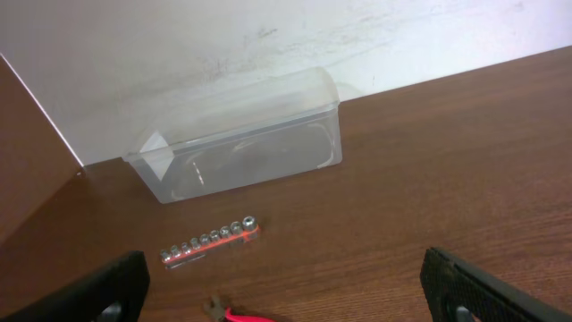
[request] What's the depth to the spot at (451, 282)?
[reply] 79 mm
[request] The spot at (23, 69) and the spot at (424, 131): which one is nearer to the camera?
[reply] The spot at (424, 131)
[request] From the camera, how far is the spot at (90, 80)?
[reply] 598 mm
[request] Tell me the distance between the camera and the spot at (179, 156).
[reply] 412 mm
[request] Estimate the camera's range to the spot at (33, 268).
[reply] 415 mm
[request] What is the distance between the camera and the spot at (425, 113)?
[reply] 486 mm
